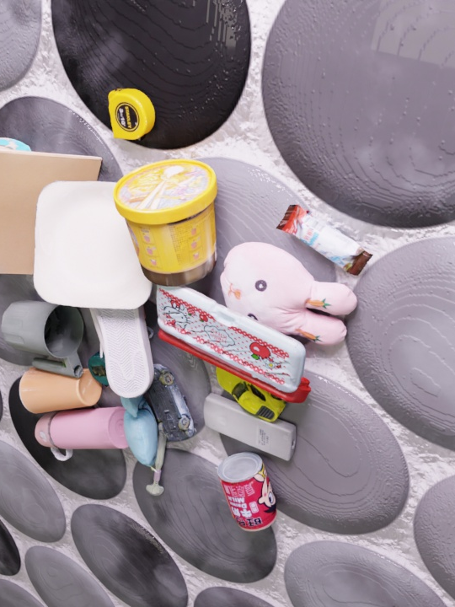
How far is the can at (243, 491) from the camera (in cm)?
109.7
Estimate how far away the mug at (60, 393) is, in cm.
125.0
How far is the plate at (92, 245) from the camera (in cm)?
100.7
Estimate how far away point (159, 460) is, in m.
1.212
